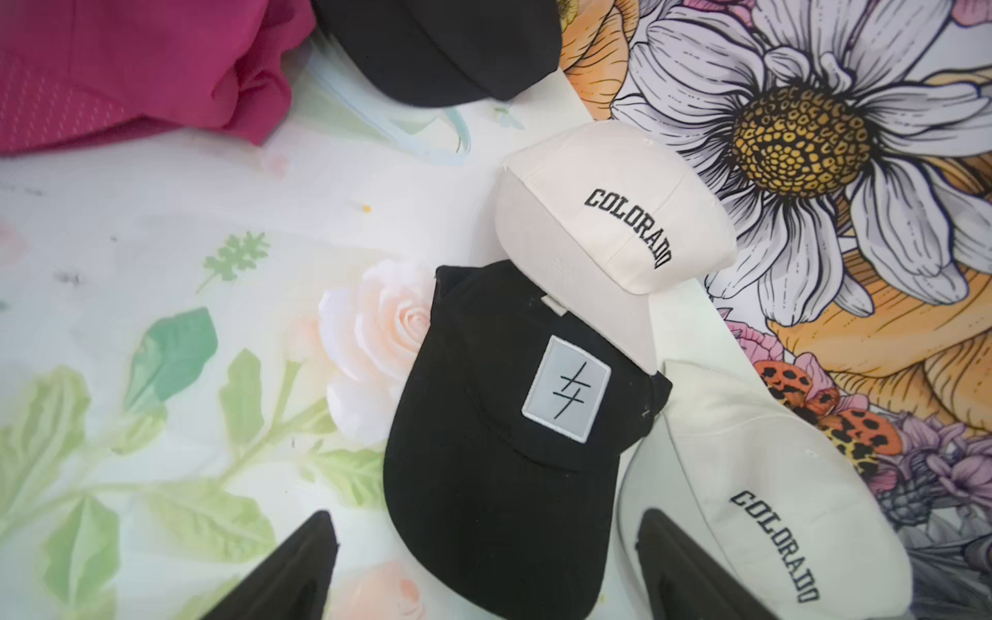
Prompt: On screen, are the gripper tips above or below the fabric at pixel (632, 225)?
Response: below

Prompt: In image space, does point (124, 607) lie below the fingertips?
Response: yes

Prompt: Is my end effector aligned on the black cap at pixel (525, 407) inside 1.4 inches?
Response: no

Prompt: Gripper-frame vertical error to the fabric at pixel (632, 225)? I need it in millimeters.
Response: up by 32 millimeters

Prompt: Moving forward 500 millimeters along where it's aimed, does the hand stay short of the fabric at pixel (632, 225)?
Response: no

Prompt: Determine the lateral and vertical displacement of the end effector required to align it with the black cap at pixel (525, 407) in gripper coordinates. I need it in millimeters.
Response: right by 22 millimeters, then down by 50 millimeters

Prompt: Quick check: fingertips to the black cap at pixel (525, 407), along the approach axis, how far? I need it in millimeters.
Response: 107 millimeters

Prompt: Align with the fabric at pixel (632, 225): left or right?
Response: right

